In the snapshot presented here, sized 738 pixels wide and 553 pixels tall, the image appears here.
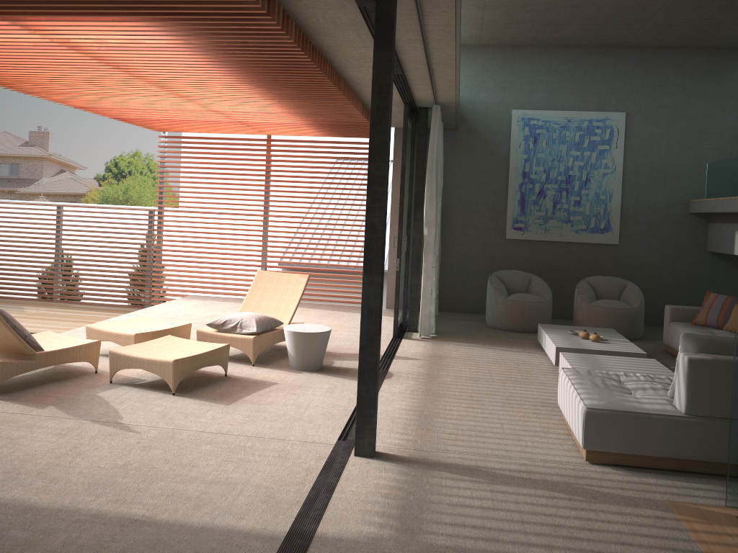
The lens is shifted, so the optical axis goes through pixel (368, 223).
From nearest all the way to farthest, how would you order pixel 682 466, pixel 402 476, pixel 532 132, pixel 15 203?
pixel 402 476 → pixel 682 466 → pixel 532 132 → pixel 15 203

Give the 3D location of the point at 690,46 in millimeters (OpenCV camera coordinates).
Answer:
(4894, -2689, 9686)

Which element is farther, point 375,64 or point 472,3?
point 472,3

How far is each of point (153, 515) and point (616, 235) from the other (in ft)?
27.6

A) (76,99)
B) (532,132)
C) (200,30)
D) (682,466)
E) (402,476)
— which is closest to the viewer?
(402,476)

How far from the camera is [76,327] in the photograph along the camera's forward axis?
922 cm

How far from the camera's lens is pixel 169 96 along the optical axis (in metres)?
7.33

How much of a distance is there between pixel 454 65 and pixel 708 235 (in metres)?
6.02

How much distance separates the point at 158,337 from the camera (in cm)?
637

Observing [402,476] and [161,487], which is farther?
[402,476]

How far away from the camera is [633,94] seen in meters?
9.87

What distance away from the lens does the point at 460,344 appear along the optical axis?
7.70 metres

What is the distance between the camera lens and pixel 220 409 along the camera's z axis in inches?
192

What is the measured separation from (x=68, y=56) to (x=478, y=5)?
509 centimetres

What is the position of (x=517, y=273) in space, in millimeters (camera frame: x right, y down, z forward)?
(2194, 740, 9391)

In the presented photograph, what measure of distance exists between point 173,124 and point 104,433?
6.39 meters

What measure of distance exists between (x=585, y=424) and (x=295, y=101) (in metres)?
4.72

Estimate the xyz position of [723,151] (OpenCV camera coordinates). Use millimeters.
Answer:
(5405, -1090, 9698)

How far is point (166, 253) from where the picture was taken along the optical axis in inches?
684

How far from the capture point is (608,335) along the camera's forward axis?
7358 mm

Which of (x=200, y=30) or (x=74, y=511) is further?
(x=200, y=30)

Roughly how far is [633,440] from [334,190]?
13563mm

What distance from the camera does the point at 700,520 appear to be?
336 cm
